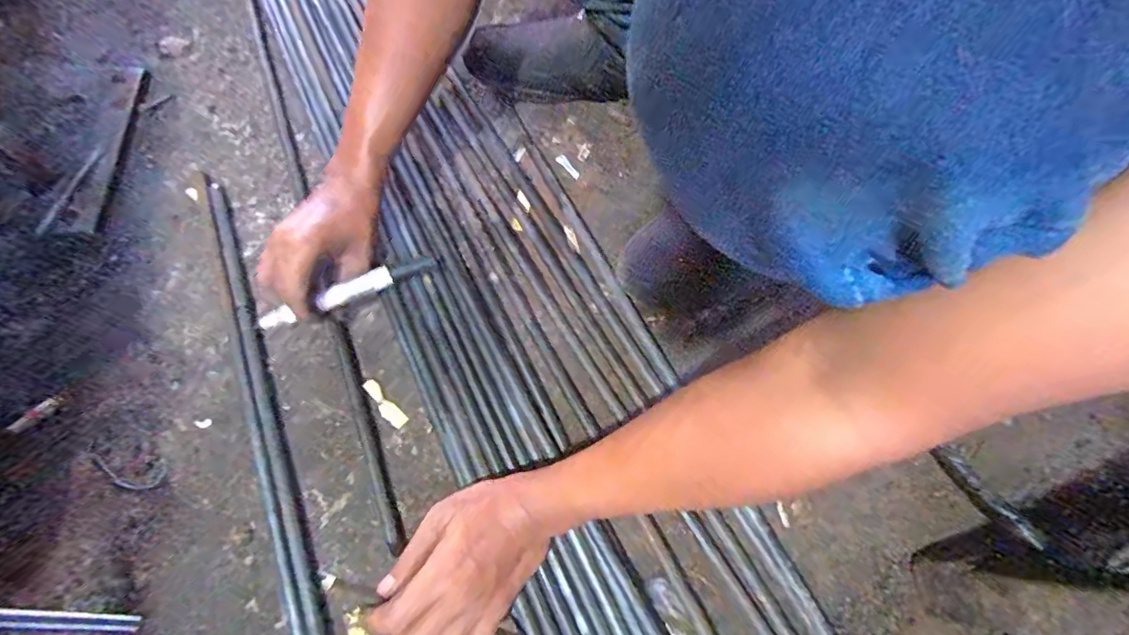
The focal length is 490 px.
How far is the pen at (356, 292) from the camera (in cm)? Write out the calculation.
Opposite edges: (259, 327), (433, 258)
True size across the view ≈ 17.0 cm
Size in the image = √((433 - 259)² + (327 - 258)²) = 187 px
Depth = focal length × true size / size in the image = 490 × 17.0 / 187 = 44.5 cm
